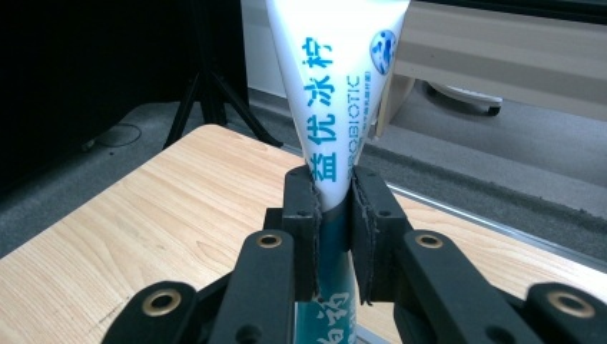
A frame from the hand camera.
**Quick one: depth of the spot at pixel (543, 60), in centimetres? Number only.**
101.7

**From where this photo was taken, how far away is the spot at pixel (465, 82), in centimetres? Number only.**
116.7

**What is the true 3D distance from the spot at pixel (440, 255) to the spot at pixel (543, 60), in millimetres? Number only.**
1279

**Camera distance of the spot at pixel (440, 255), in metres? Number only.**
0.065

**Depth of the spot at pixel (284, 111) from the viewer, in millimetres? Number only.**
1663

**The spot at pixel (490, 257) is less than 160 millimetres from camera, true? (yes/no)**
no

